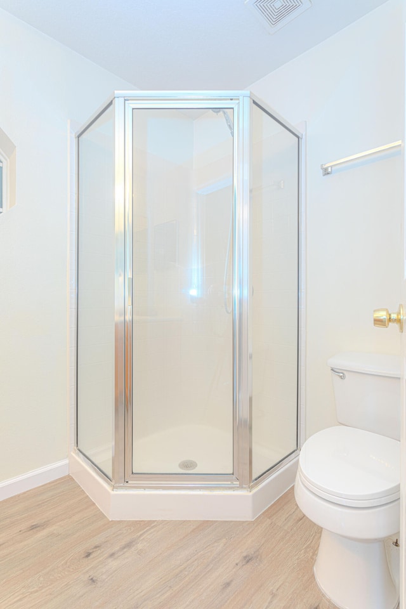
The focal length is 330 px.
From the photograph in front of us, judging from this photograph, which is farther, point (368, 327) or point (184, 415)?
point (184, 415)

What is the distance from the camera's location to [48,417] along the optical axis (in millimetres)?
1879

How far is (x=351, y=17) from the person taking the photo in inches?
66.4

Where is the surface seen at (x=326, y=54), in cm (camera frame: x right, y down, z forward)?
(69, -139, 183)

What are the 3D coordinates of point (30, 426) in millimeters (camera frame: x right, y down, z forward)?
(-947, 669, 1802)

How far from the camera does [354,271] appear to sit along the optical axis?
1.72 meters

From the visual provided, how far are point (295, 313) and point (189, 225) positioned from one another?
2.72 ft

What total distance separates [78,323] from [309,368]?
139 cm

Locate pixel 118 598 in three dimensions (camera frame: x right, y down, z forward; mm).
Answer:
(-291, 1018, 1139)

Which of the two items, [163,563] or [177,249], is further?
[177,249]

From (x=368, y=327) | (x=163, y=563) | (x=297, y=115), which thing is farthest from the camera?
(x=297, y=115)

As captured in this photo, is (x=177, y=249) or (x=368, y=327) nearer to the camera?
(x=368, y=327)

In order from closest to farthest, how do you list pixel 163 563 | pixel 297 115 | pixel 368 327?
pixel 163 563 → pixel 368 327 → pixel 297 115

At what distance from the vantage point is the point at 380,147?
1552 mm

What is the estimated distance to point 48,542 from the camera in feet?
4.60

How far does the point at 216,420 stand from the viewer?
6.08 feet

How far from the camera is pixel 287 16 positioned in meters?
1.67

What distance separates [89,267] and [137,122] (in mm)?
795

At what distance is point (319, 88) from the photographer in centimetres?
186

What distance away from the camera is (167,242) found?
193 cm

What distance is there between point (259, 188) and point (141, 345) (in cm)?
103

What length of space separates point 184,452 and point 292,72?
2.32 metres

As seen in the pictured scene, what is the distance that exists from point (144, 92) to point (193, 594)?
208cm
